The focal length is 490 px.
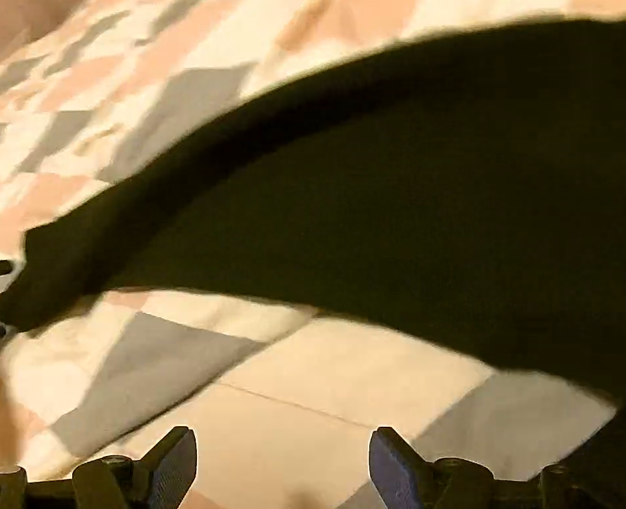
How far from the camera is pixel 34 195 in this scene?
1.681 feet

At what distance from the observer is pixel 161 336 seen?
28.8cm

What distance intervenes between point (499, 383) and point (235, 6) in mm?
432

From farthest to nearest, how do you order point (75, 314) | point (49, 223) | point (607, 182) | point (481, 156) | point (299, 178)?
point (49, 223), point (75, 314), point (299, 178), point (481, 156), point (607, 182)

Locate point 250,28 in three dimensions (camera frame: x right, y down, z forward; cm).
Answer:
(-5.3, -20.7, 41.7)

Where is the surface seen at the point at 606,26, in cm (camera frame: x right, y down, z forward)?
(17.0, -13.9, 23.1)

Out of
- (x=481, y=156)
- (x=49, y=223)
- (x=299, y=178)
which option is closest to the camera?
(x=481, y=156)

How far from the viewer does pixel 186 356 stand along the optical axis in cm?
27.2

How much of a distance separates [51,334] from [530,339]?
35.8 centimetres

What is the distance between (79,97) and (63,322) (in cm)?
35.1

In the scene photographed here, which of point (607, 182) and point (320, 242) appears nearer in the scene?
point (607, 182)

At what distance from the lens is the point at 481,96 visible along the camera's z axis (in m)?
0.257

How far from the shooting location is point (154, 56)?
0.501m

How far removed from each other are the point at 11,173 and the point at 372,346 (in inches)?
23.16

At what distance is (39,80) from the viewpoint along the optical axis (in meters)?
0.733

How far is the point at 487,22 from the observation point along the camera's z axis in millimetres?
286

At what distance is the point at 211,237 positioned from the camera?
30.1 cm

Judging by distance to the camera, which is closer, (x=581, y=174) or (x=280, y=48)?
(x=581, y=174)

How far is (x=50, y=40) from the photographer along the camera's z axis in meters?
0.838

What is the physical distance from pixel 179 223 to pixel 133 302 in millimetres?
61

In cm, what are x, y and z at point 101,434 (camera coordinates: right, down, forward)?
(-13.4, 11.1, 28.1)

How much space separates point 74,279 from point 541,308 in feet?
1.067

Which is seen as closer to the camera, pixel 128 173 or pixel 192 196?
pixel 192 196
